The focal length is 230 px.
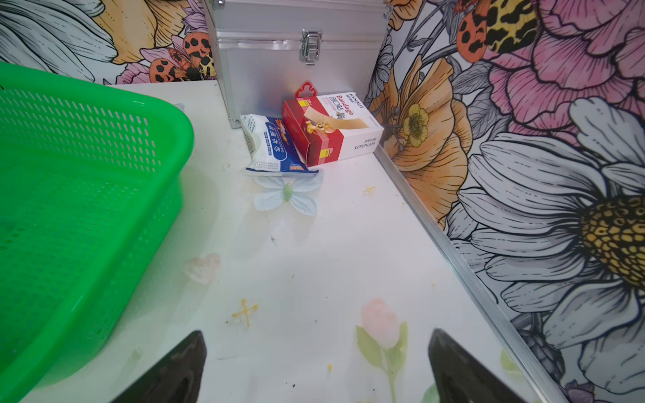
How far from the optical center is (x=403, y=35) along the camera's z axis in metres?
0.379

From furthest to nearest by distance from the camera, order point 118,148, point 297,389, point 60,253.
point 118,148 → point 60,253 → point 297,389

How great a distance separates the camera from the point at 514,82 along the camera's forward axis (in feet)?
0.831

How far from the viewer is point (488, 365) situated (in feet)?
0.775

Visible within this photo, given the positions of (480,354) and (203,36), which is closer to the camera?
(480,354)

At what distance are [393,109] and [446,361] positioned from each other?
43.5 centimetres

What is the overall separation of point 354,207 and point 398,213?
64 millimetres

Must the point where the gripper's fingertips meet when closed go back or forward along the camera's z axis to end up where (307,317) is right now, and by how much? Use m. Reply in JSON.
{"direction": "forward", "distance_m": 0.139}

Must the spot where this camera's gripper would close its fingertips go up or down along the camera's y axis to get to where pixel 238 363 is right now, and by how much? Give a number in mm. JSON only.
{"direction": "down", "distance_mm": 78}

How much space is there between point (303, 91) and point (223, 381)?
373 mm

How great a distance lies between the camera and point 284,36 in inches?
12.42

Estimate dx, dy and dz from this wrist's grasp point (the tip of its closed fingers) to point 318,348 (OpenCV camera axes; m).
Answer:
(0.001, 0.075, 0.125)

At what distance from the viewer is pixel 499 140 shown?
0.280 m

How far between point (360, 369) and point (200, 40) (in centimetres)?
53.2

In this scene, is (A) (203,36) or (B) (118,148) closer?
(B) (118,148)

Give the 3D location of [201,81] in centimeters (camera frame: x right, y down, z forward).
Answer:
(-22.2, -23.3, 43.5)

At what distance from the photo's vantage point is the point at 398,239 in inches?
11.92

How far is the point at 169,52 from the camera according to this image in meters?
0.401

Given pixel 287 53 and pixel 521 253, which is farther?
pixel 287 53

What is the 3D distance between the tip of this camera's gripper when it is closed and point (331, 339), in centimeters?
15.0

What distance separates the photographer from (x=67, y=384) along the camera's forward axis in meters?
0.179

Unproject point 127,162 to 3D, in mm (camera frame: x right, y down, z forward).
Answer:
(-228, -55, 272)

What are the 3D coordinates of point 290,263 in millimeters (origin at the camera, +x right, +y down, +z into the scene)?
(-30, 57, 263)

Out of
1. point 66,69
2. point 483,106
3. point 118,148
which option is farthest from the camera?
point 66,69

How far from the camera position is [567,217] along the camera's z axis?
235 millimetres

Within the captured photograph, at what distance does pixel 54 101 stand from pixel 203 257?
21.4 centimetres

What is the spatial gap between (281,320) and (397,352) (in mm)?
123
